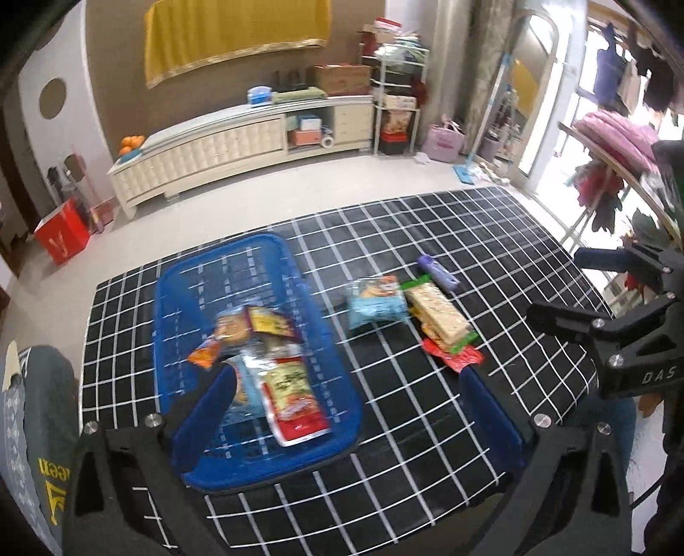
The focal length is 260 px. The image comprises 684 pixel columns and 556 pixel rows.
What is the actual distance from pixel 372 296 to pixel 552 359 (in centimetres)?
34.4

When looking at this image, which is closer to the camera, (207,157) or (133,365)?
(133,365)

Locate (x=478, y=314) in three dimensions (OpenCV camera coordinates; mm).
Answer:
(221, 46, 398)

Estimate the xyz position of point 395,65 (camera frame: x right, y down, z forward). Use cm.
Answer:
(30.5, -137.8, 117.9)

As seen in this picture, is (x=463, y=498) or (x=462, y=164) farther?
(x=462, y=164)

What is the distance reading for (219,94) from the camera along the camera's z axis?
1208 mm

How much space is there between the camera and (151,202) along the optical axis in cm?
132.9

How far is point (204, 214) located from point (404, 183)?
45.43 inches

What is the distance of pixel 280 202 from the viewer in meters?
1.289

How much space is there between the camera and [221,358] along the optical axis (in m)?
0.297

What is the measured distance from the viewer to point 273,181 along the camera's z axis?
1.409 meters

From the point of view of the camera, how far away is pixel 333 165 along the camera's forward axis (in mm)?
1535

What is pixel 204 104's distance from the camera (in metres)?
1.215

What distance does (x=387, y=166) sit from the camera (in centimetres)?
156.1

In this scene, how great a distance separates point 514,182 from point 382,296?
1916mm

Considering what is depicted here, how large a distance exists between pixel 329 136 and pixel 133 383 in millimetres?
1652

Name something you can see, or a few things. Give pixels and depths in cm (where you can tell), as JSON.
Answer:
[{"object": "red packet", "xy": [459, 359], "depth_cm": 34.1}, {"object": "blue plastic basket", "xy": [222, 248], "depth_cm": 29.4}, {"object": "grey printed garment", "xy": [38, 406]}, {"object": "cracker pack", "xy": [440, 314], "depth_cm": 37.3}, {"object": "red-and-white packet", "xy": [295, 398], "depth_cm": 27.6}, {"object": "purple tube", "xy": [438, 274], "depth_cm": 42.2}]

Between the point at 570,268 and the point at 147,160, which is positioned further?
the point at 147,160
